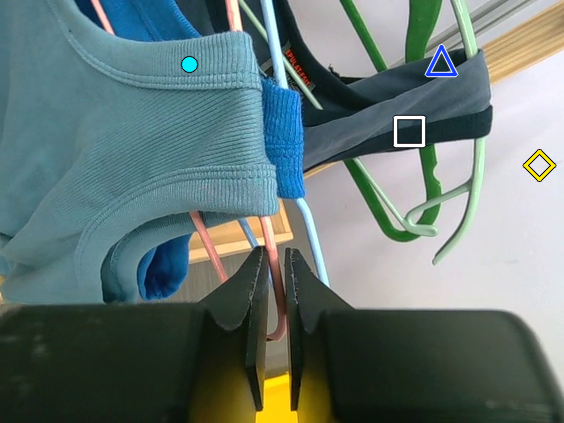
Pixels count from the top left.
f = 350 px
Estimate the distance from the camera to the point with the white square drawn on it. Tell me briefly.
Depth: 9.3 inches.
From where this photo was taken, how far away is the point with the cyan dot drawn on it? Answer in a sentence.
The camera is 4.8 inches from the point with the cyan dot drawn on it.
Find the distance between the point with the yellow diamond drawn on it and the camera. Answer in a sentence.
Its depth is about 20.1 inches.
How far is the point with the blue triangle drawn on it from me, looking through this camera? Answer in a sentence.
It's 8.7 inches away.
